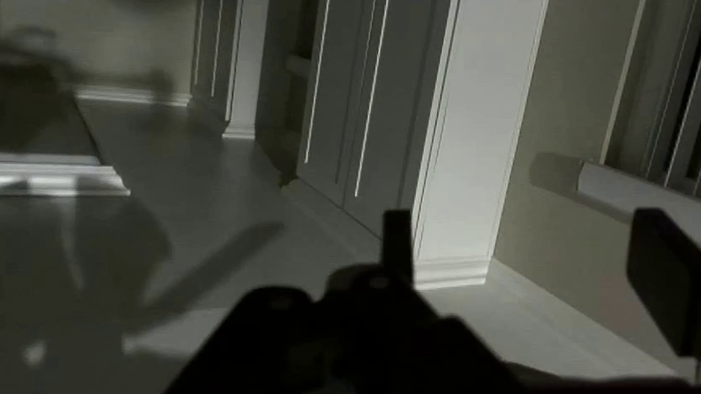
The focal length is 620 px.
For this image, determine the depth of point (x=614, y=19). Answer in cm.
Somewhere near 155 cm.
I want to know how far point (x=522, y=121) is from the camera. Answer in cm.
182 cm or so.
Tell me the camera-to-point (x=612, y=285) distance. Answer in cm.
About 153 cm from the camera.
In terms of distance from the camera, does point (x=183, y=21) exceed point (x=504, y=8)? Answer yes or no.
yes
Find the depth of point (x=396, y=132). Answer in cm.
187 cm.
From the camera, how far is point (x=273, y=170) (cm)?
272 cm, roughly.
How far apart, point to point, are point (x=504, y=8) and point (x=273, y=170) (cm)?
Looks like 134 cm.
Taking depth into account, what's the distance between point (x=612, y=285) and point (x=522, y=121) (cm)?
About 56 cm.
